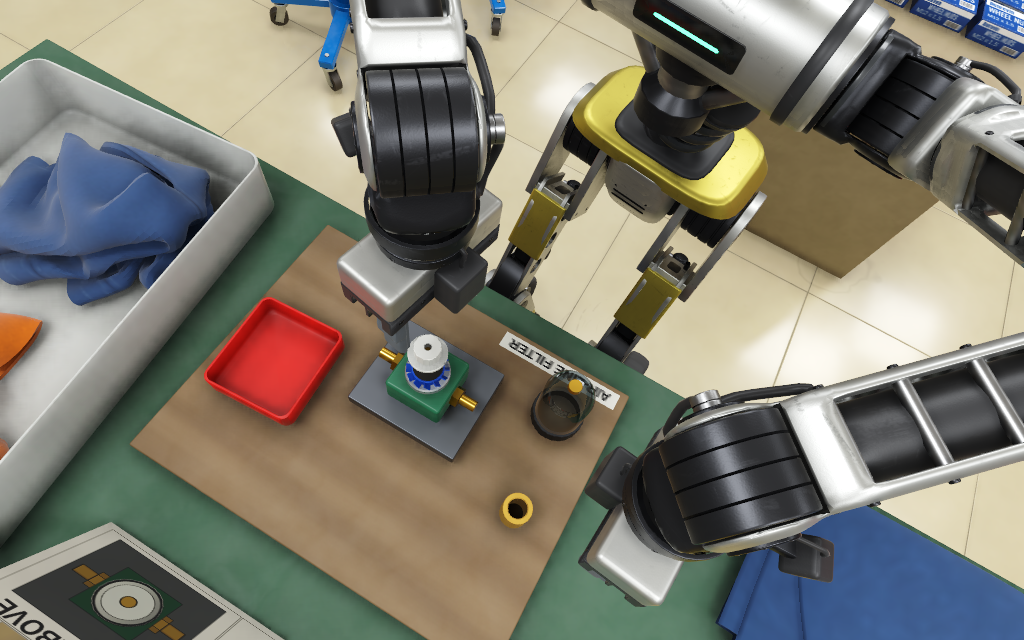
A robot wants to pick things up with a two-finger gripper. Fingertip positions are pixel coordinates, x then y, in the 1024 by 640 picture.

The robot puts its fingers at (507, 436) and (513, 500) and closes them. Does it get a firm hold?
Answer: No

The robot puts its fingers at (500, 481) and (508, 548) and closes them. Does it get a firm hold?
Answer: Yes

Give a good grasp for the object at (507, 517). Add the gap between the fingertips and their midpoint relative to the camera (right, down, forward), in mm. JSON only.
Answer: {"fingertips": [[505, 484], [507, 543]], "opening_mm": 58, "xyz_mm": [-5, 196, 600]}

